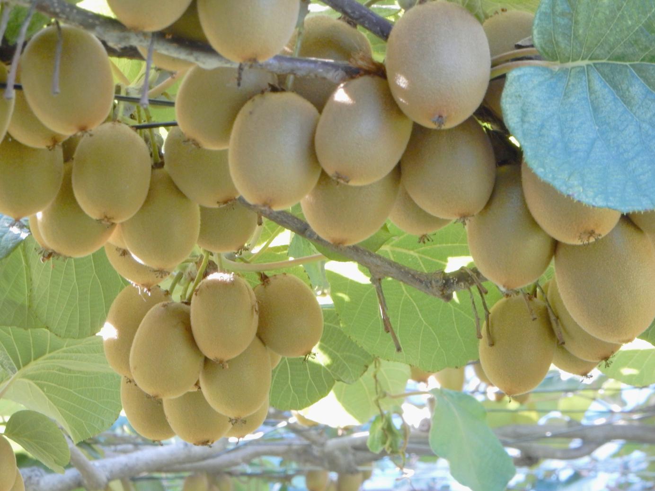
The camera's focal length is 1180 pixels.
1. What's the z-distance of the spot at pixel column 634, row 195 from the camera?
560 millimetres
2. From the camera, how far is the green leaf at column 39, row 438?
888 millimetres
3. Which would the camera see as farther away: the kiwifruit at column 508, row 235 or the fruit stem at column 269, row 264?
The fruit stem
4. How far is the thin twig at column 385, row 311 from the spot at pixel column 504, row 237?
167 millimetres
5. Which is at less depth: the spot at pixel column 483, row 259 or the large green leaf at column 412, row 307?
The spot at pixel column 483, row 259
